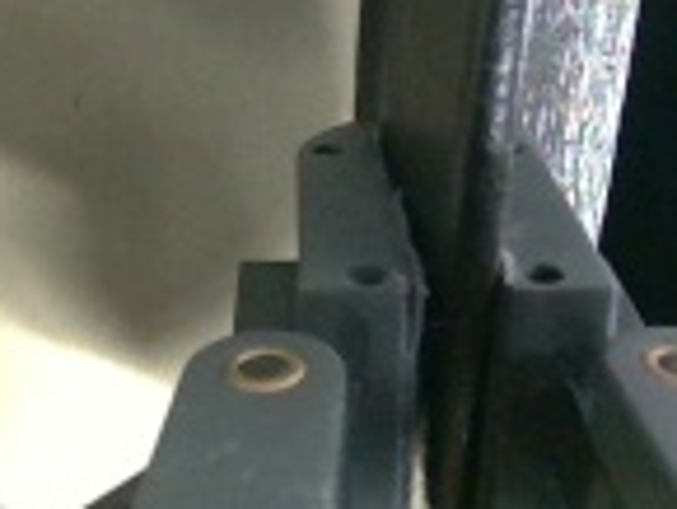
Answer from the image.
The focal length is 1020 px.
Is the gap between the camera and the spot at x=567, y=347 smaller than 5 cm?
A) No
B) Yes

A)

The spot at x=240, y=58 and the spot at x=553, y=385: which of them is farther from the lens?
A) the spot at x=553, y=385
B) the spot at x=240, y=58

B)

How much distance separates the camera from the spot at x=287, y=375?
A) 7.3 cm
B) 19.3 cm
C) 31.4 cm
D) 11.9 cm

A)

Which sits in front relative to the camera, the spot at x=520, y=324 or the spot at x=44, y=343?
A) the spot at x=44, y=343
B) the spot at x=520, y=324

B)

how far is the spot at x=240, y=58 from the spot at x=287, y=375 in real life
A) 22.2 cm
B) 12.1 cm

B)

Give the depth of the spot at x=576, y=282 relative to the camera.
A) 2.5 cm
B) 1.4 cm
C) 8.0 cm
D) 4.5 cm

C)

